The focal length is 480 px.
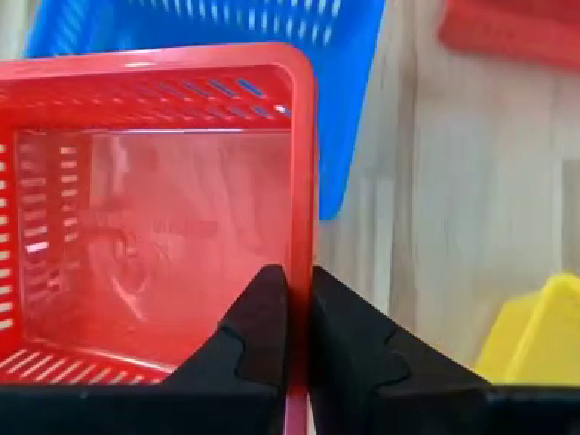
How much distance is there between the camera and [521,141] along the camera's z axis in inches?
11.10

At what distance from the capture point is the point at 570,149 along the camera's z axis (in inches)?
11.16

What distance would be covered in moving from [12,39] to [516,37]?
0.917ft

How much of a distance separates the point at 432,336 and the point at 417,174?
0.295 ft

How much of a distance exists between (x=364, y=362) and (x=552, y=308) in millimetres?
232

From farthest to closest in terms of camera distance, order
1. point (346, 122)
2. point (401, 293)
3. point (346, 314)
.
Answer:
1. point (401, 293)
2. point (346, 122)
3. point (346, 314)

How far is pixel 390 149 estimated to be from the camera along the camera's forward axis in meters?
0.276

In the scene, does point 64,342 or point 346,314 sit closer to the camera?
point 346,314

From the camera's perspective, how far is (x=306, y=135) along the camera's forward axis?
3.53 inches

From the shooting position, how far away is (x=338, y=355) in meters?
0.073

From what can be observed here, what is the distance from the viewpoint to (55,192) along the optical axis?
165mm

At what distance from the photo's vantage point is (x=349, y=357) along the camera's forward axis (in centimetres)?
6.9

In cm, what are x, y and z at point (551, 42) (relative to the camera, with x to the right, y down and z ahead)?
(13.0, -8.8, 24.6)

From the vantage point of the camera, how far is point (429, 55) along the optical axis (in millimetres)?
283

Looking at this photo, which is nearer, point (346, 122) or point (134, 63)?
point (134, 63)

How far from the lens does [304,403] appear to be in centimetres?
9.3

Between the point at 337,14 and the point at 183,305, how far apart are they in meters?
0.170

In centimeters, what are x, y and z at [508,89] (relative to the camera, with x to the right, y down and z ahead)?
(12.6, -7.4, 28.4)

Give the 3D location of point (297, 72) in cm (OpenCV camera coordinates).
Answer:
(0.1, -2.7, 8.9)

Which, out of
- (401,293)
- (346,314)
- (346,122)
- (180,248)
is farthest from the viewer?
(401,293)

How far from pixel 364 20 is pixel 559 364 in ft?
0.682

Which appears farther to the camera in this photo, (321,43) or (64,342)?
(321,43)

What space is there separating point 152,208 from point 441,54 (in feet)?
0.672
